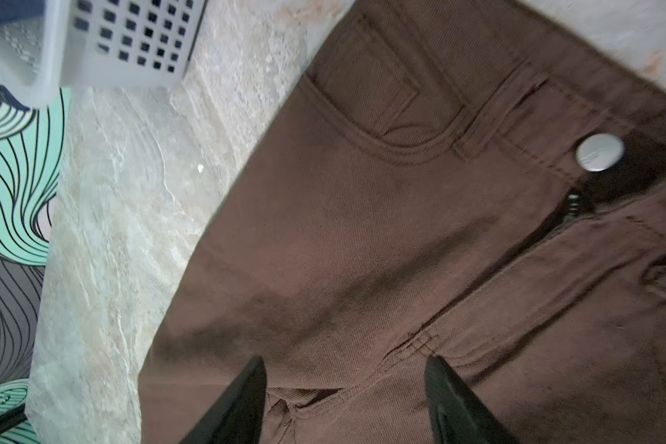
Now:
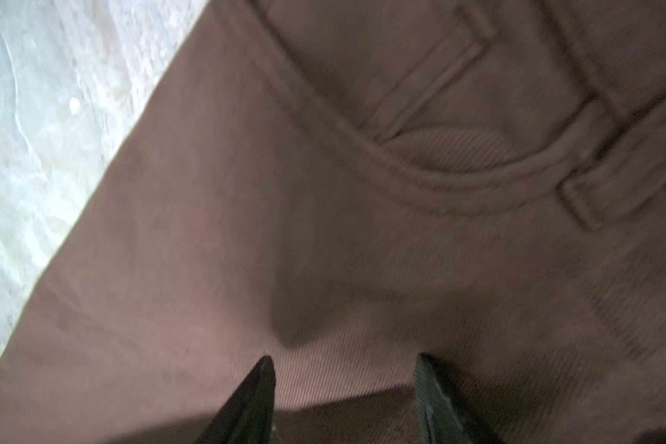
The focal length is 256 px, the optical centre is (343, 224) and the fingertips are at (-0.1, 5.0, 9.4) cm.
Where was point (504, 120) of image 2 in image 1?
[428, 122]
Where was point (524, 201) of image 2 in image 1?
[438, 154]
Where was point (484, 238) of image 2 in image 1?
[425, 172]
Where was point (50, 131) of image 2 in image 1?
[186, 185]
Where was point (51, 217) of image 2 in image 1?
[188, 235]
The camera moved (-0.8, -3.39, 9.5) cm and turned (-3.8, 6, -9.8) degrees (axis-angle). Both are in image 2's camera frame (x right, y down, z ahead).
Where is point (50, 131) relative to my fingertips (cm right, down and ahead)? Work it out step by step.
Same point in image 1: (186, 185)
Lens distortion: small
With the camera's turn undone = (186, 185) rotated by (3.8, -6, 9.8) degrees = (155, 133)
Disparity in x = 155 - 50 = 105 px
Pixels from centre = 155 - 343 = -188 px
Depth = (focal length * move right - pixels from centre * move ahead) / disparity = (256 * (-0.8) - (-188) * 9.5) / 105 = (-204.8 - (-1786)) / 105 = 1581.2 / 105 = 15.1 cm
Right of the camera: about -17.4 cm
Down from the camera: about -5.1 cm
Offset = (right, down, depth) - fingertips = (-17.4, -5.1, 15.1) - (-0.1, 5.0, 9.4) = (-17.3, -10.1, 5.7) cm
Is that point where the fingertips would close? no
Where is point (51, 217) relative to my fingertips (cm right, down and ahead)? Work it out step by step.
Same point in image 1: (188, 235)
Lens distortion: small
With the camera's turn undone = (188, 235) rotated by (3.8, -6, 9.8) degrees = (150, 187)
Disparity in x = 150 - 51 = 99 px
Pixels from centre = 150 - 343 = -193 px
Depth = (focal length * move right - pixels from centre * move ahead) / disparity = (256 * (-0.8) - (-193) * 9.5) / 99 = (-204.8 - (-1833.5)) / 99 = 1628.7 / 99 = 16.5 cm
Right of the camera = (x - centre x) * depth / focal length = (51 - 343) * 16.5 / 256 = -18.8 cm
Down from the camera = (y - centre y) * depth / focal length = (217 - 224) * 16.5 / 256 = -0.5 cm
Offset = (right, down, depth) - fingertips = (-18.8, -0.5, 16.5) - (-0.1, 5.0, 9.4) = (-18.7, -5.5, 7.1) cm
Is that point where the fingertips would close? no
